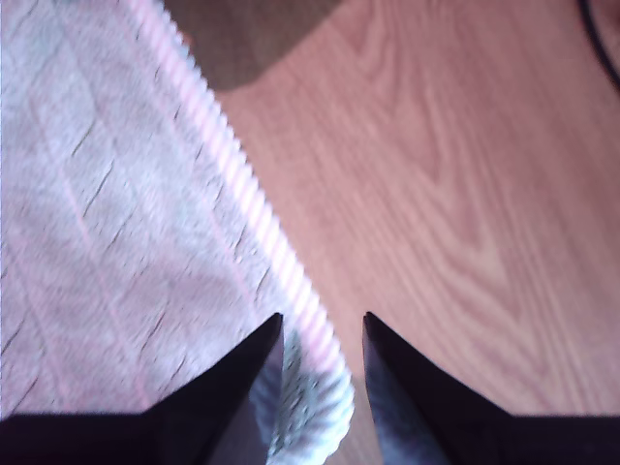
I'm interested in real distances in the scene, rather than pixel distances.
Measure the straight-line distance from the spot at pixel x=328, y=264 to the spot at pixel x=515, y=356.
3.6in.

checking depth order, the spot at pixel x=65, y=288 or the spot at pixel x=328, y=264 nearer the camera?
The spot at pixel x=65, y=288.

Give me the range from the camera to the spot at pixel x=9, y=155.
6.1in.

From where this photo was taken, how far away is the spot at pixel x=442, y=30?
9.1in.

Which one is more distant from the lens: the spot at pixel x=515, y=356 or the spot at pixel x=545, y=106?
The spot at pixel x=545, y=106.

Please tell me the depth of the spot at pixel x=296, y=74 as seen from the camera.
8.0in.

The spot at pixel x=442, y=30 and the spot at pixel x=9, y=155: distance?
8.1in.

